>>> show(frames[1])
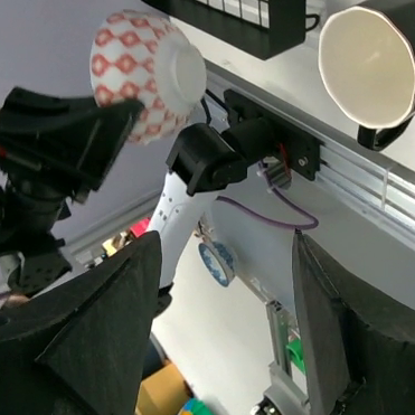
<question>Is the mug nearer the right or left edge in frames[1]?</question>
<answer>right</answer>
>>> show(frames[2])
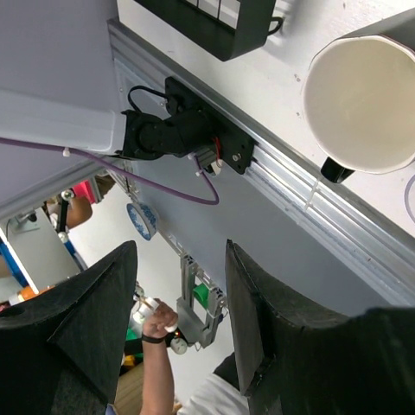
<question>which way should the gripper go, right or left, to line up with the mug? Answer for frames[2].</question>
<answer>right</answer>
